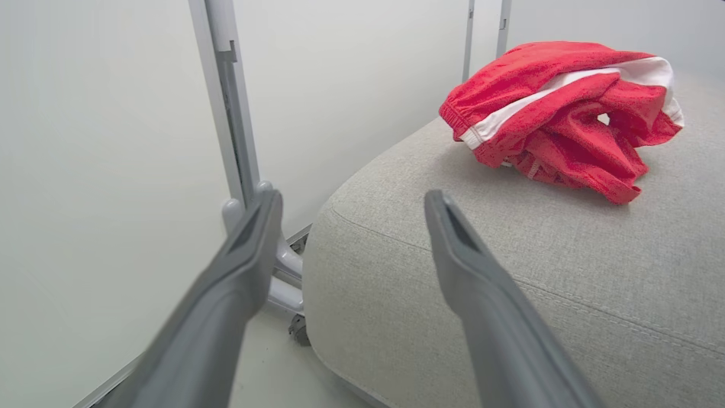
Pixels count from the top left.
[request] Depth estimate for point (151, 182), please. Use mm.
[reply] roughly 534mm
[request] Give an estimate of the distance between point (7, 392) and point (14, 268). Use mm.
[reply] roughly 160mm
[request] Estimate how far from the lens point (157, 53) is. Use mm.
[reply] roughly 490mm
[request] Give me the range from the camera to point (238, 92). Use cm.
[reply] roughly 61.5cm
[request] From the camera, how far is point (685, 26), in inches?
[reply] roughly 38.6in
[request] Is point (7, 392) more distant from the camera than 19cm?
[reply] yes
